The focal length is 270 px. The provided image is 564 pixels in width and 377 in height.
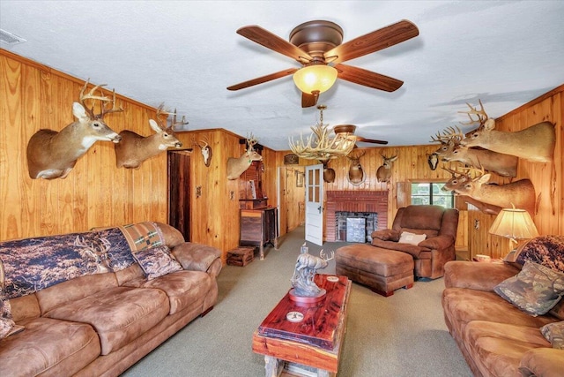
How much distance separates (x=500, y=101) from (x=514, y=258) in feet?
6.23

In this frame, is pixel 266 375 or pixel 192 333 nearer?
pixel 266 375

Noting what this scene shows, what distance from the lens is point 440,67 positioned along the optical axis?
2.29 meters

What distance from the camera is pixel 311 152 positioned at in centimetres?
344

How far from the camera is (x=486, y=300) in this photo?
212 cm

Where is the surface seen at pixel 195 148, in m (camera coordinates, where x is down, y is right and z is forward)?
(-0.73, -1.59, 4.88)

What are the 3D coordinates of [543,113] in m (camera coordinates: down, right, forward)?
(-0.84, 2.92, 2.97)

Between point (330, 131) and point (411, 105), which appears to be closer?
point (411, 105)

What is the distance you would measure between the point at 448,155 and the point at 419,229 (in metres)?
1.48

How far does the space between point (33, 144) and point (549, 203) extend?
5.02 m

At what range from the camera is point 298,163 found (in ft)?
24.0

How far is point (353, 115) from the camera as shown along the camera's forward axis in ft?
12.4

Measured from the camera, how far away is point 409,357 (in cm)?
220

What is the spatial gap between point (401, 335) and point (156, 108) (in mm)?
3839

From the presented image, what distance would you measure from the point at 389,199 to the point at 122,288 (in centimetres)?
582

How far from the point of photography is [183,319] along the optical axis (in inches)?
99.5

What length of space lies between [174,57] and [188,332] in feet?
8.10

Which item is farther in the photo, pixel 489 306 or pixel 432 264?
pixel 432 264

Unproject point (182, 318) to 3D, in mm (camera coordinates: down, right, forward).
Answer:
(1226, -938, 2516)

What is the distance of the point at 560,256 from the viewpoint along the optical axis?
207 cm

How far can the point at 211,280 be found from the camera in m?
2.90

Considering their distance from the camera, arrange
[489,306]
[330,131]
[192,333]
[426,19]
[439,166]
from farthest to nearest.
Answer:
[439,166] → [330,131] → [192,333] → [489,306] → [426,19]

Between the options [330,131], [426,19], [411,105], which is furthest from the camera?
[330,131]
